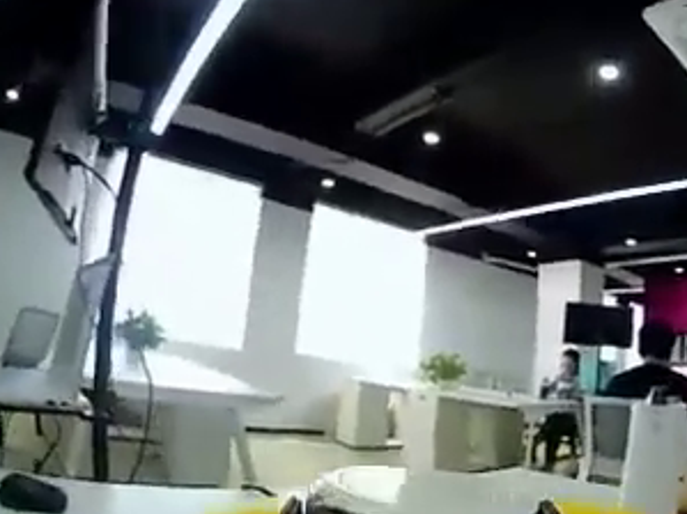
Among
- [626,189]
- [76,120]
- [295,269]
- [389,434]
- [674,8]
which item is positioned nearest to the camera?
[76,120]

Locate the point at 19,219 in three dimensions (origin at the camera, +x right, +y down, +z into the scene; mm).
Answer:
(-3030, -386, 3756)

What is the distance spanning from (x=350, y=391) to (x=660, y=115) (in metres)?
3.778

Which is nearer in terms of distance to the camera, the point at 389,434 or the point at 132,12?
the point at 132,12

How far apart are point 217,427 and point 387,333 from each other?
3.405 meters

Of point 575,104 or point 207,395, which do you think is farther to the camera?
point 575,104

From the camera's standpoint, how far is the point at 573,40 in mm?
2480

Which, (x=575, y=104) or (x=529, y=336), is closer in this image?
(x=575, y=104)

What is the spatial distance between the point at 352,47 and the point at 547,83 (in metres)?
1.369

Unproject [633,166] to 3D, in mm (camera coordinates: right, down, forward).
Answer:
(2522, -846, 3689)

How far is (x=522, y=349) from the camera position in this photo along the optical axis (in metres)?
6.432

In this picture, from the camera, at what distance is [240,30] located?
308.5 cm

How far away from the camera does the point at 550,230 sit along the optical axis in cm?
562.7

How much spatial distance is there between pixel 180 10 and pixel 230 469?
112.63 inches

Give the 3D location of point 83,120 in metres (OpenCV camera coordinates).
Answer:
(-0.475, -0.247, 0.762)

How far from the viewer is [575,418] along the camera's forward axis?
369.6 centimetres

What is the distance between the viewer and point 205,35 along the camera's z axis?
2.502 meters

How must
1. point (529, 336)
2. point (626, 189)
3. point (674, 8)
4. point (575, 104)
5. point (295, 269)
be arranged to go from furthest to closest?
1. point (529, 336)
2. point (295, 269)
3. point (626, 189)
4. point (575, 104)
5. point (674, 8)

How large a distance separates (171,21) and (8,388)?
9.708 ft

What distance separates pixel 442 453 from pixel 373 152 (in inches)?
111.73

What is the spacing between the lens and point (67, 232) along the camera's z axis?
3.009 ft

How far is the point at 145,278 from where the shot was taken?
438.9 cm

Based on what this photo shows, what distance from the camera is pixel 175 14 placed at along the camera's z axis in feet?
9.267
